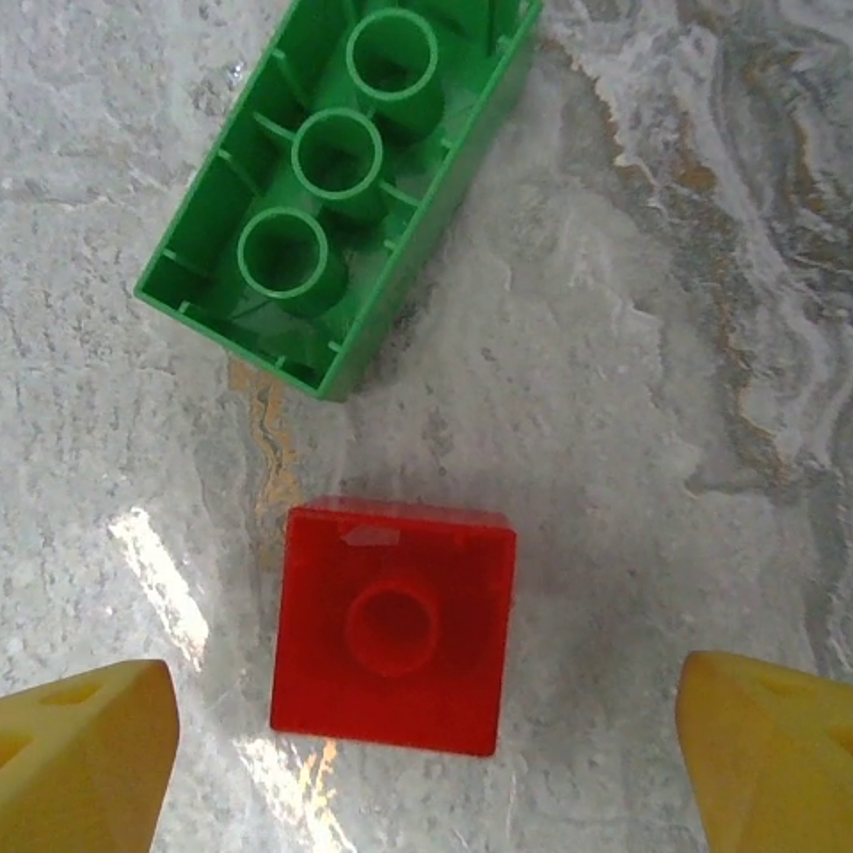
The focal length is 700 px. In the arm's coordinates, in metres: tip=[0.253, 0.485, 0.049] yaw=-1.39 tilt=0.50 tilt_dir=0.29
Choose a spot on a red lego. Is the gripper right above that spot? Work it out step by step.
Red lego: at (395, 626)
Where the gripper would land: (429, 681)
Gap right in the image ≈ -0.005 m
Gap up in the image ≈ 0.007 m
Image right, in the arm's axes = (cos(yaw), sin(yaw)) = (cos(-1.39), sin(-1.39)) = (0.180, -0.984)
Image up, in the arm's axes = (-sin(yaw), cos(yaw)) = (0.984, 0.180)
Move = gap right * image right + gap up * image up = -0.005 * (0.180, -0.984) + 0.007 * (0.984, 0.180) = (0.006, 0.006) m
Goal = tip + move = (0.253, 0.485) + (0.006, 0.006) = (0.259, 0.491) m
Length of the move = sqrt(0.006^2 + 0.006^2) = 0.008 m
Lined up (within 0.02 m)? 0.008 < 0.02, so yes
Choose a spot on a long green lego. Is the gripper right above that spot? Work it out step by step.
Long green lego: at (338, 198)
Where the gripper would land: (429, 681)
Gap right in the image ≈ -0.011 m
Gap up in the image ≈ 0.068 m
Image right, in the arm's axes = (cos(yaw), sin(yaw)) = (cos(-1.39), sin(-1.39)) = (0.180, -0.984)
Image up, in the arm's axes = (-sin(yaw), cos(yaw)) = (0.984, 0.180)
Move = gap right * image right + gap up * image up = -0.011 * (0.180, -0.984) + 0.068 * (0.984, 0.180) = (0.065, 0.023) m
Goal = tip + move = (0.253, 0.485) + (0.065, 0.023) = (0.318, 0.508) m
Length of the move = sqrt(0.065^2 + 0.023^2) = 0.069 m
Lined up (within 0.02 m)? 0.069 >= 0.02, so no
